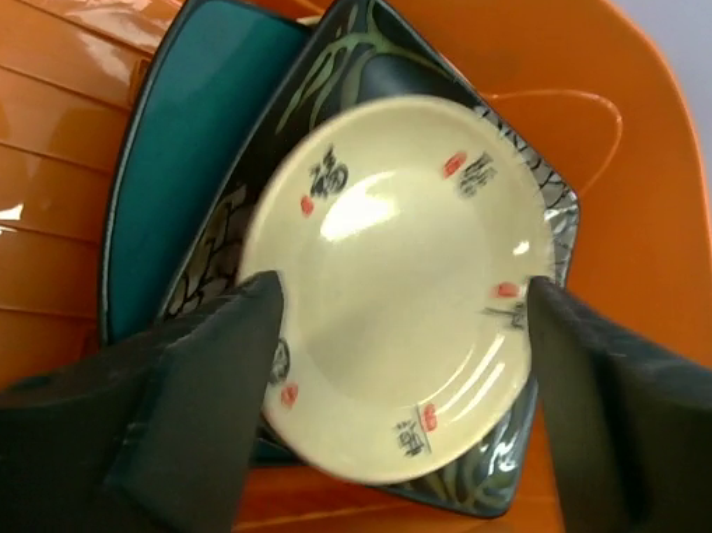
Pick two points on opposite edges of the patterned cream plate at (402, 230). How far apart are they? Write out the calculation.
Actual span ~ 14.2 cm
Edge pixels: (367, 105), (435, 468)
Apparent span = sqrt((435 - 367)**2 + (468 - 105)**2) = 369 px
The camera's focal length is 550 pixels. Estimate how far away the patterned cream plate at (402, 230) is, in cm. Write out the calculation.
Depth = focal length * actual span / apparent span = 550 * 14.2 / 369 = 21.2 cm
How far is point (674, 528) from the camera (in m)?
0.067
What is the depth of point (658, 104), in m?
0.349
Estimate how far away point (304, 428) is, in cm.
18.8
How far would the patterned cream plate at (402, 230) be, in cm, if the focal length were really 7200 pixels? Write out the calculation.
Depth = focal length * actual span / apparent span = 7200 * 14.2 / 369 = 277.1 cm
